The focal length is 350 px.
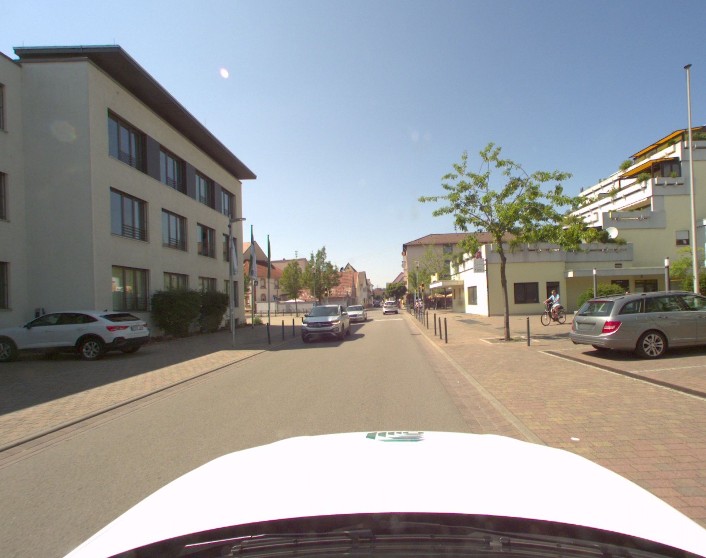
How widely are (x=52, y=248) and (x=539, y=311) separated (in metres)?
27.5

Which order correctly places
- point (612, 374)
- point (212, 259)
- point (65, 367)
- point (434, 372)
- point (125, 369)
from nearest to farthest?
point (612, 374), point (434, 372), point (125, 369), point (65, 367), point (212, 259)

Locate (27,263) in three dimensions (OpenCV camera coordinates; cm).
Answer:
(-1245, -54, 1527)

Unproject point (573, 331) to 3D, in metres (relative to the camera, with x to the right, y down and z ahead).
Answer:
(5.68, 1.32, 8.49)

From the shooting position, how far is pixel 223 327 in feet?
76.6

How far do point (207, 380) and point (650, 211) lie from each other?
34.2 m

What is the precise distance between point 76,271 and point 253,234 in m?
11.4

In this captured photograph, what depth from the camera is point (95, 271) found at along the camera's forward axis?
49.6 ft

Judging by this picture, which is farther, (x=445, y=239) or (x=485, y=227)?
(x=445, y=239)

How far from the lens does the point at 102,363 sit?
11.5 metres

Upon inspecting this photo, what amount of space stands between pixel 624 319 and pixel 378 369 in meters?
5.58

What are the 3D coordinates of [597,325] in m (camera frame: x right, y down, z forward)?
(5.65, 1.05, 7.55)

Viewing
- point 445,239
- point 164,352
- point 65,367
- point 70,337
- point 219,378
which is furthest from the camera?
point 445,239

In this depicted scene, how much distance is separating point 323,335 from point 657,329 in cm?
1110

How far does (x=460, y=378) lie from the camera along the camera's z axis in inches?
271

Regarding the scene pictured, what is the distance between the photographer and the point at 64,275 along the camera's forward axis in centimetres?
1511

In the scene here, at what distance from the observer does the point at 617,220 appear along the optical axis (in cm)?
2714

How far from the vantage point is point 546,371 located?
674cm

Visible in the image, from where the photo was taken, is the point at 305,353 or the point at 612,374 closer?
the point at 612,374

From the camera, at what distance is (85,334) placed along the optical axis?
39.5ft

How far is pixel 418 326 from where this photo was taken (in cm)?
2203

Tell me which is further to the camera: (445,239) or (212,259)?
(445,239)

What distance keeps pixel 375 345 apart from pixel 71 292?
12.0m
